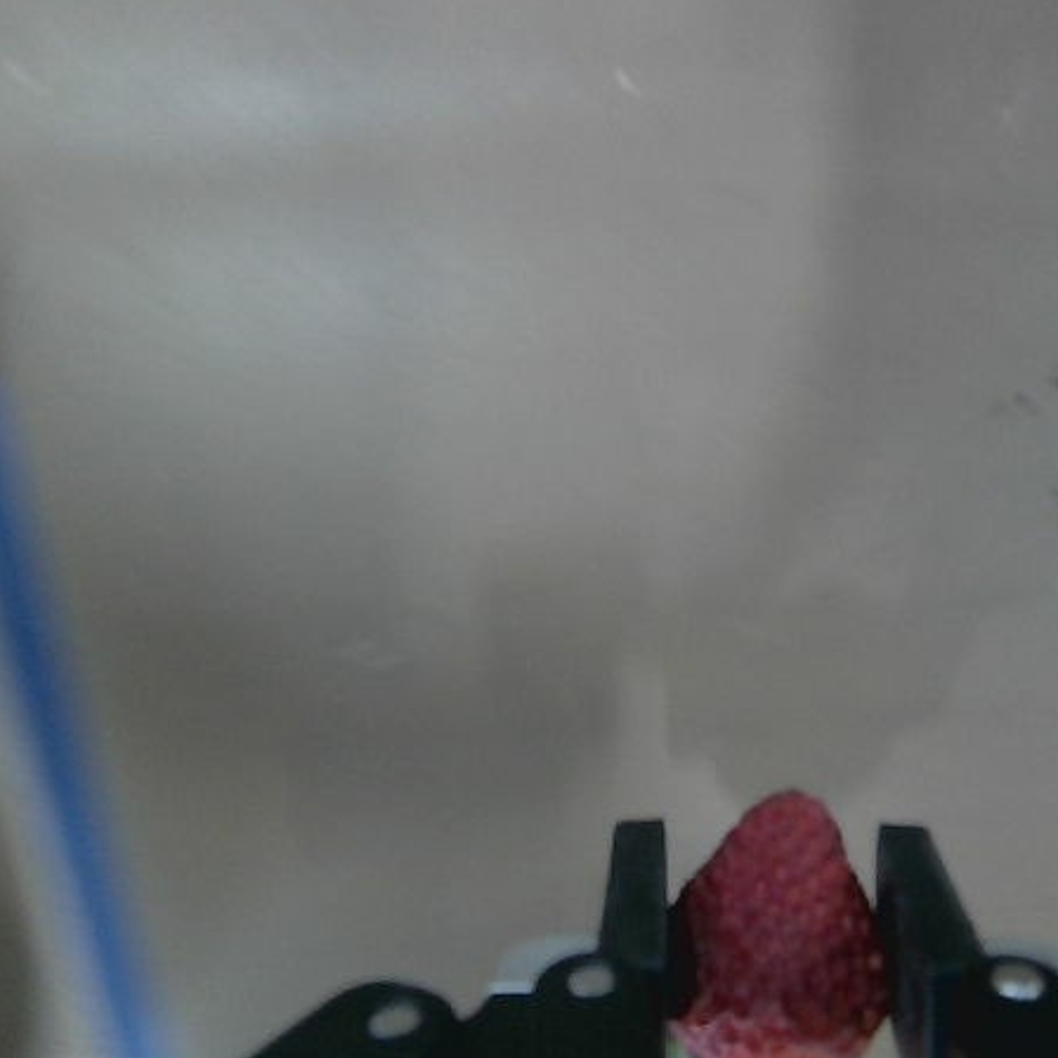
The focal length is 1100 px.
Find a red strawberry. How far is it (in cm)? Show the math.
Pixel: (787, 1004)
Edge pixels: (693, 944), (880, 951)
Size in pixels = sqrt((880 - 693)^2 + (951 - 944)^2) = 187 px
Real size: about 2.3 cm
Distance = focal length * real size / size in pixels = 1100 * 2.3 / 187 = 13.5 cm
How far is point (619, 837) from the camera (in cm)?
15.1
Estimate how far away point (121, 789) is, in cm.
18.5
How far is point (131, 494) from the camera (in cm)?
16.8
